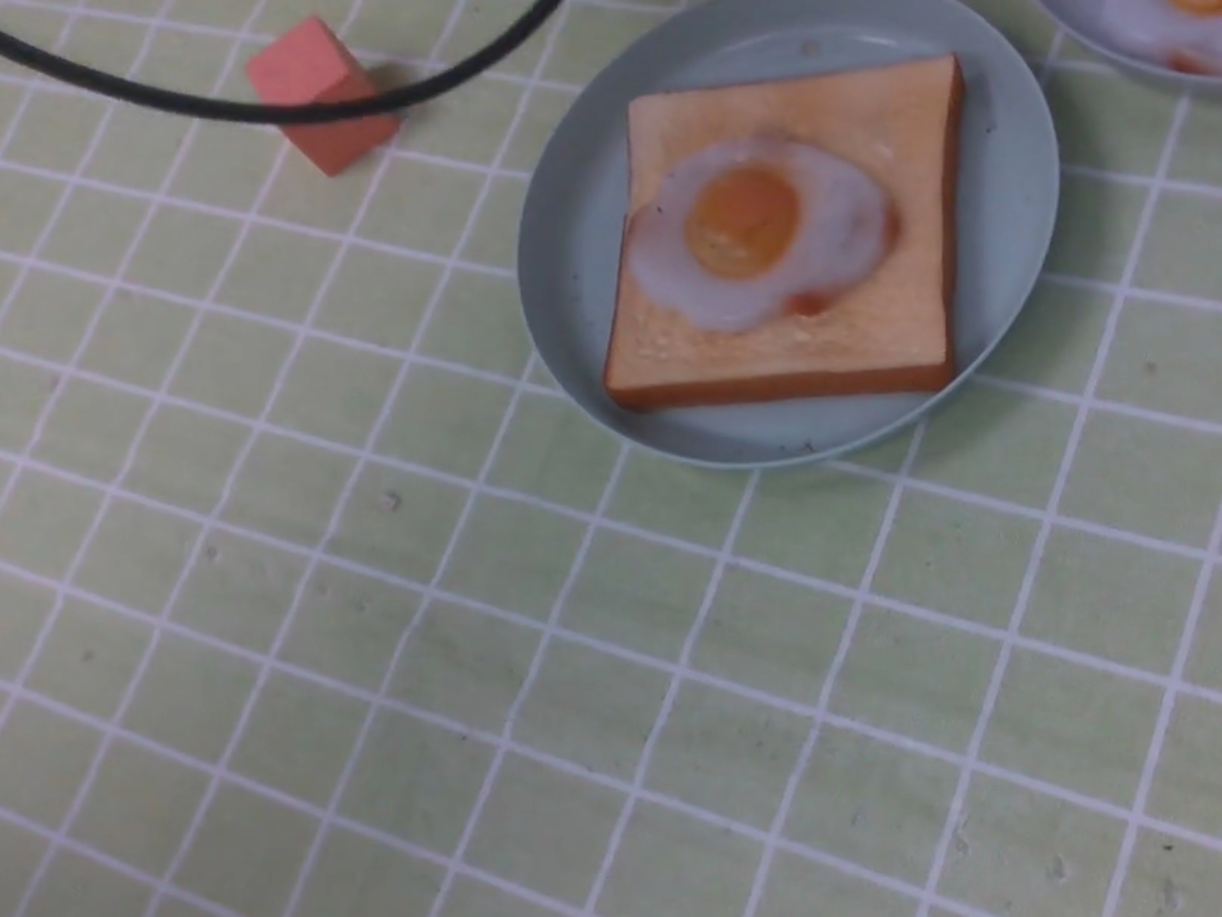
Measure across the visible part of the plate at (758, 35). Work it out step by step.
True size ≈ 18.4 cm
Opposite edges: (520, 247), (1056, 194)
Size in pixels = sqrt((1056 - 520)^2 + (247 - 194)^2) = 539 px
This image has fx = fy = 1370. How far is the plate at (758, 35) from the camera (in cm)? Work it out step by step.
Distance from the camera = focal length * true size / size in pixels = 1370 * 18.4 / 539 = 46.8 cm
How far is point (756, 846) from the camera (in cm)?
40.5
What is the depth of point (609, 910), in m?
0.410
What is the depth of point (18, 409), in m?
0.541
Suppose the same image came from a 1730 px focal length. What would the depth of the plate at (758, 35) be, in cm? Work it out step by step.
Distance from the camera = focal length * true size / size in pixels = 1730 * 18.4 / 539 = 59.1 cm
